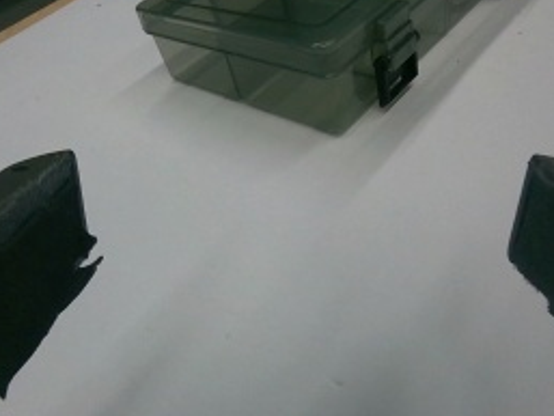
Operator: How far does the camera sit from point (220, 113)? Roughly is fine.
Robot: around 25 cm
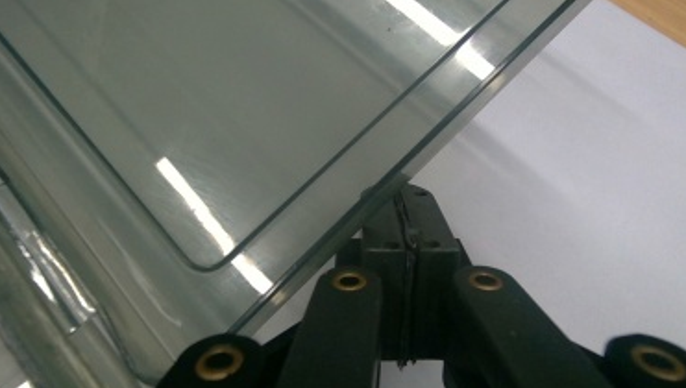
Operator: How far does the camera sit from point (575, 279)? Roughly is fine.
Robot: around 11 cm
